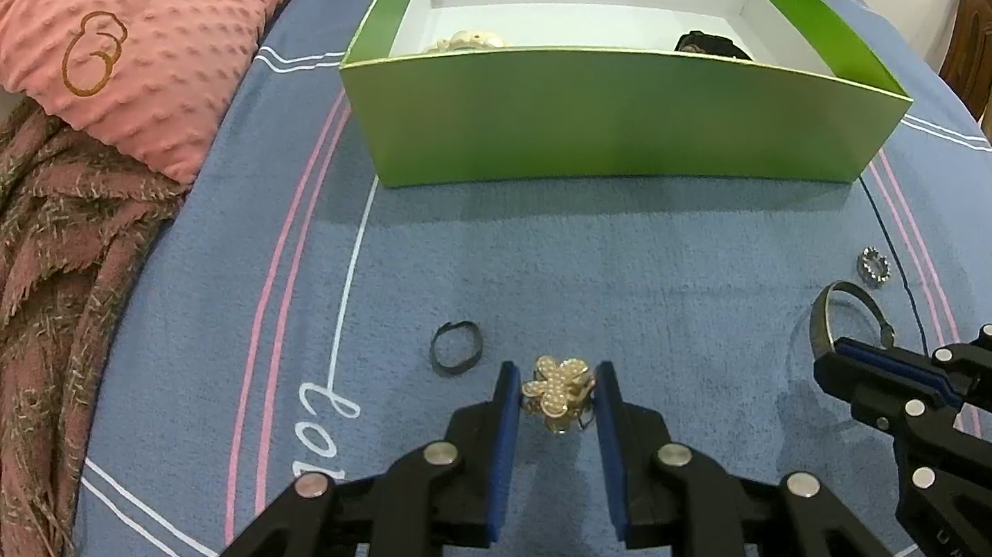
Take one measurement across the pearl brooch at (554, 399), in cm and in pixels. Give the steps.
Physical size ≈ 2.1 cm
Edge pixels: (548, 427), (565, 358)
Apparent size = sqrt((565 - 548)^2 + (427 - 358)^2) = 71 px
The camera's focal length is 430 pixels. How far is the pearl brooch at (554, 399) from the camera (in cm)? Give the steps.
Depth = focal length * physical size / apparent size = 430 * 2.1 / 71 = 12.7 cm
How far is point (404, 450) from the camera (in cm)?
13.5
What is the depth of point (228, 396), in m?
0.136
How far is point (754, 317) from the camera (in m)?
0.169
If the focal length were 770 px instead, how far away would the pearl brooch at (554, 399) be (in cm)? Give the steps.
Depth = focal length * physical size / apparent size = 770 * 2.1 / 71 = 22.8 cm
